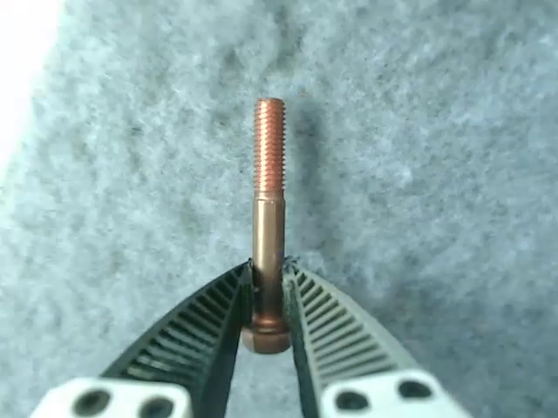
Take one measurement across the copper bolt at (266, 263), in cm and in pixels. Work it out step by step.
True size ≈ 7.6 cm
Edges: (266, 98), (266, 353)
Apparent size = 353 − 98 = 255 px
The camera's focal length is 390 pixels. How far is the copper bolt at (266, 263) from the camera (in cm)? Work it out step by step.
Depth = focal length × true size ÷ apparent size = 390 × 7.6 ÷ 255 = 11.6 cm
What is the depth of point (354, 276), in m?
0.131
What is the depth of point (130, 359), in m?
0.079
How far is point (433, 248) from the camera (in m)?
0.122
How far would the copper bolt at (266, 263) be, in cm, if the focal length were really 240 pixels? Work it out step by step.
Depth = focal length × true size ÷ apparent size = 240 × 7.6 ÷ 255 = 7.2 cm
